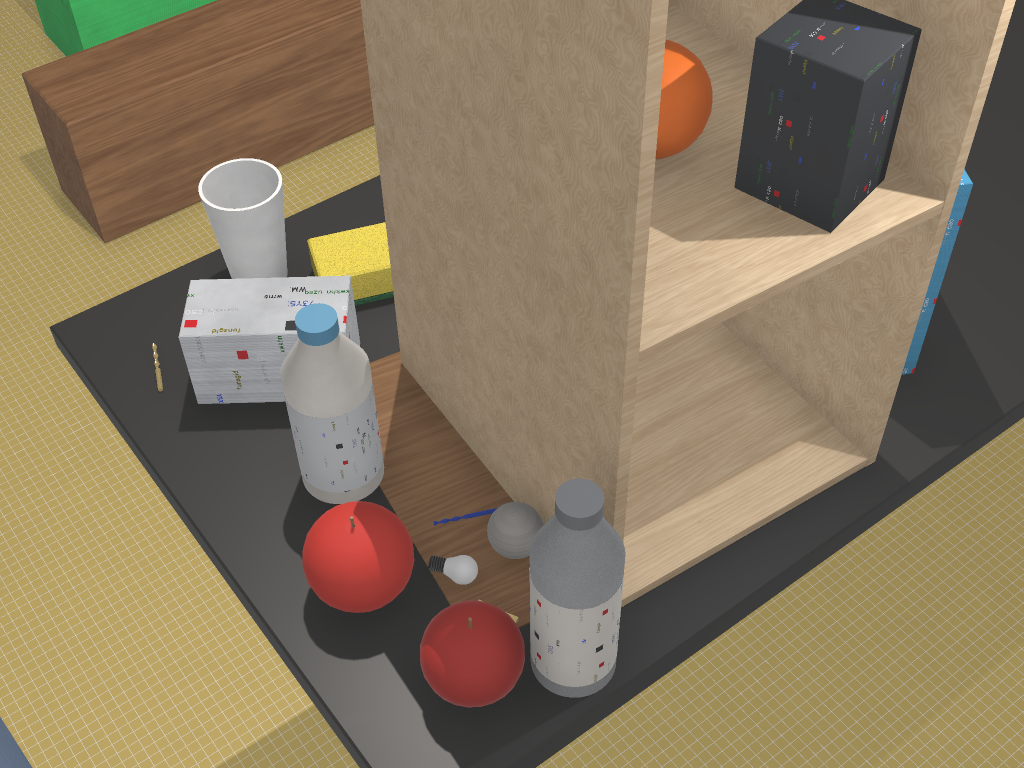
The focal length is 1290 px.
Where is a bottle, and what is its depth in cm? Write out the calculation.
Position in the image: (575, 593)
Opposite edges: (530, 588), (622, 588)
Size in the image = 622 - 530 = 92 px
True size ≈ 5.9 cm
Distance = focal length * true size / size in the image = 1290 * 5.9 / 92 = 82.7 cm
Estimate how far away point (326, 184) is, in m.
2.536
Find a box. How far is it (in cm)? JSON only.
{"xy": [824, 108], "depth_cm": 75.9}
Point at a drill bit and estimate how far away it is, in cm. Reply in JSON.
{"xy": [466, 516], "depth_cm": 100.3}
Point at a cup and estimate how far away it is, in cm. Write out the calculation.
Position in the image: (249, 227)
Opposite edges: (209, 220), (283, 216)
Size in the image = sqrt((283 - 209)^2 + (220 - 216)^2) = 74 px
True size ≈ 6.3 cm
Distance = focal length * true size / size in the image = 1290 * 6.3 / 74 = 109.8 cm
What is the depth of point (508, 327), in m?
0.875
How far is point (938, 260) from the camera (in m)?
1.006
